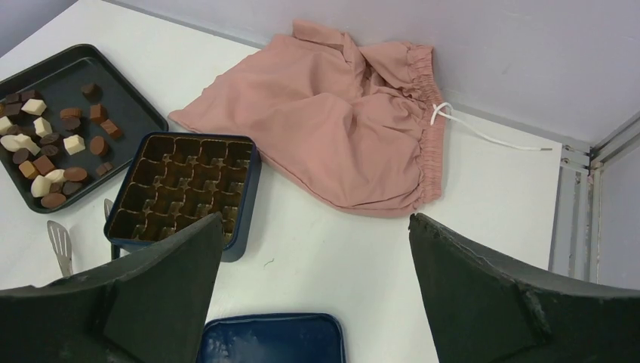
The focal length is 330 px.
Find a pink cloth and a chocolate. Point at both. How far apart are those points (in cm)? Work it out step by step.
Pink cloth: pixel (330, 100), depth: about 54.3 cm
Chocolate: pixel (52, 200), depth: about 50.0 cm
Gap in the image plane: about 46.2 cm
Depth gap = 54.3 - 50.0 = 4.3 cm
Total distance = sqrt(gap in the image plane^2 + depth gap^2) = sqrt(46.2^2 + 4.3^2) = 46.4 cm
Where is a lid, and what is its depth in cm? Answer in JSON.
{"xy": [269, 338], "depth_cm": 41.6}
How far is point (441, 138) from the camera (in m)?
0.52
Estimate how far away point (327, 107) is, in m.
0.54
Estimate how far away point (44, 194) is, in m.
0.51
